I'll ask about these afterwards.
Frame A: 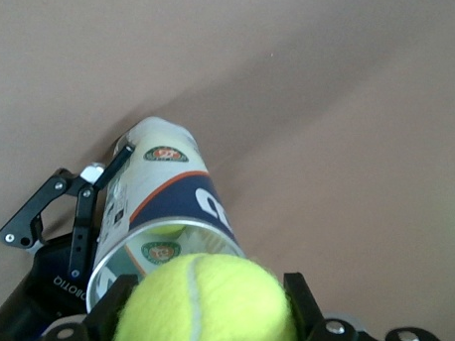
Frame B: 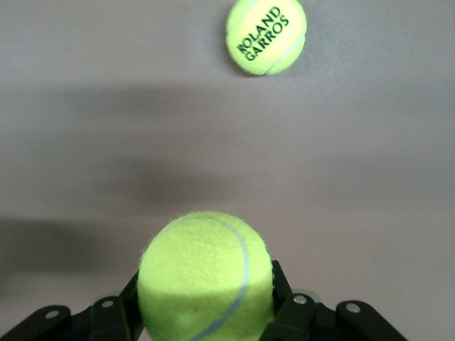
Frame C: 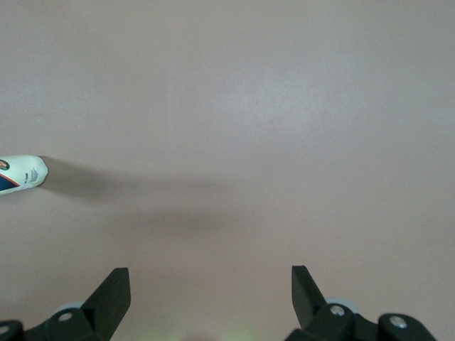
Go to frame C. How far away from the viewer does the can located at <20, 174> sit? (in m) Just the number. 0.533
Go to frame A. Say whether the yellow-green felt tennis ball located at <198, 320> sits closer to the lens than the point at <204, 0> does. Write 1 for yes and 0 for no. 1
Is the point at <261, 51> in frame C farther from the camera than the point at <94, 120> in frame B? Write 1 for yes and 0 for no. 1
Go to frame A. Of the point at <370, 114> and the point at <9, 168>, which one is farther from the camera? point at <370, 114>
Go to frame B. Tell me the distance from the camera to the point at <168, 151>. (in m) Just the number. 0.302
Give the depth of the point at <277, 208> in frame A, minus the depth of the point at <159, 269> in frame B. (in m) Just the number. 0.304
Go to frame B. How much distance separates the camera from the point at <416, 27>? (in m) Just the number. 0.269
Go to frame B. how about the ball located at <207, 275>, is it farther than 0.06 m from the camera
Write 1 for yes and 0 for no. 1
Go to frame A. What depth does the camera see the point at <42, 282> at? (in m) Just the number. 0.267
